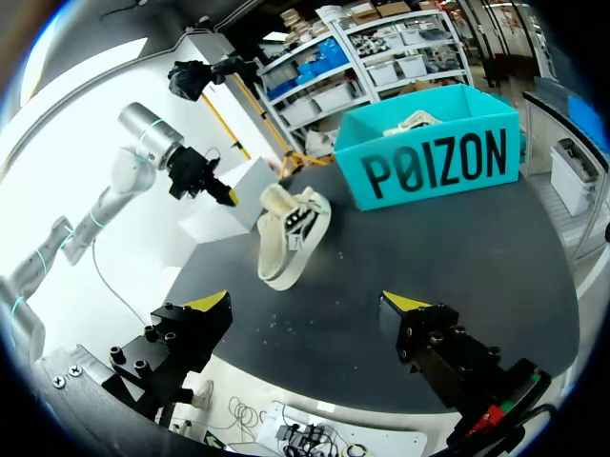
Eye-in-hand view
- Roughly how long would you say the shoe near (x=291, y=233) is?
- The estimate for the length of the shoe near (x=291, y=233) is 21.1 cm.
- The shoe near (x=291, y=233) width?
- To fit around the shoe near (x=291, y=233), the fingers should spread 13.4 cm.
- In this picture, how far from the camera is the shoe near (x=291, y=233)?
- The distance between the camera and the shoe near (x=291, y=233) comes out to 41.2 cm.
